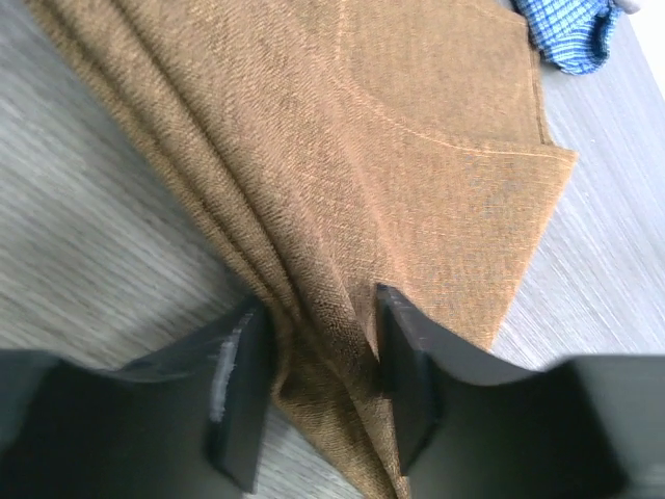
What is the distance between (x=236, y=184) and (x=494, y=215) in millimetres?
159

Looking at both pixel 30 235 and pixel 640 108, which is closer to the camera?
pixel 30 235

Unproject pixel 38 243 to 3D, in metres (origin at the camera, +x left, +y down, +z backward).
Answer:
(0.083, -0.001, -0.113)

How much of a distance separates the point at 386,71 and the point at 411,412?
0.543 ft

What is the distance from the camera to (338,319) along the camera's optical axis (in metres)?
0.127

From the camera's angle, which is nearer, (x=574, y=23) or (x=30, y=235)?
(x=30, y=235)

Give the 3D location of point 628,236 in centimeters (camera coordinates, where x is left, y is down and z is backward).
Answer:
(-28.9, -1.2, -39.6)

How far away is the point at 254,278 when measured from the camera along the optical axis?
0.412ft

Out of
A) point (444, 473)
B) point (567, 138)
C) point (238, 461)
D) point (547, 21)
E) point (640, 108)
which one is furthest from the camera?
point (640, 108)

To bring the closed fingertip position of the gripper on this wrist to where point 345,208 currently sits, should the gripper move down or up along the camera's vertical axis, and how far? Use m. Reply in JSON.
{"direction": "up", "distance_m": 0.033}

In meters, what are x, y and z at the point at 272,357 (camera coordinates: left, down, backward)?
(0.021, 0.037, -0.140)

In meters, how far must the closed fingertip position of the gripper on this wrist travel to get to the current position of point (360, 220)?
0.033

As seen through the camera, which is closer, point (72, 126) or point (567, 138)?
point (72, 126)

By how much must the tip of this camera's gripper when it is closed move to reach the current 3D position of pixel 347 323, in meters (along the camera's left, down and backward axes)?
(-0.007, 0.005, 0.021)

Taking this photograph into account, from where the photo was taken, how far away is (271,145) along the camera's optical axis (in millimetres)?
134

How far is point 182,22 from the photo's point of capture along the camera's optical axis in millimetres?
111

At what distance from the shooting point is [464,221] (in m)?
0.212

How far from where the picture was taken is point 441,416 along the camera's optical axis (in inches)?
2.75

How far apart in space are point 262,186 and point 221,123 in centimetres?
2.0

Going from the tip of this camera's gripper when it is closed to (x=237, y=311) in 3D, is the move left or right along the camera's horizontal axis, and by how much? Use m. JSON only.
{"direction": "left", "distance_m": 0.024}

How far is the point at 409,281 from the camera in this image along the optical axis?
0.603ft

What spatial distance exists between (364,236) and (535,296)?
17.1 cm

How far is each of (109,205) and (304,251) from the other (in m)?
0.063

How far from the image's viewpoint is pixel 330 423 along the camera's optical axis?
141 mm

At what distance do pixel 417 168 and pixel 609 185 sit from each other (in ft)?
0.951

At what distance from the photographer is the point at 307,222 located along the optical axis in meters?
0.124

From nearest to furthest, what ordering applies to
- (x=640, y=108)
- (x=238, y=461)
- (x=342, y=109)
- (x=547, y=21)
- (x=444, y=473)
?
(x=444, y=473), (x=238, y=461), (x=342, y=109), (x=547, y=21), (x=640, y=108)
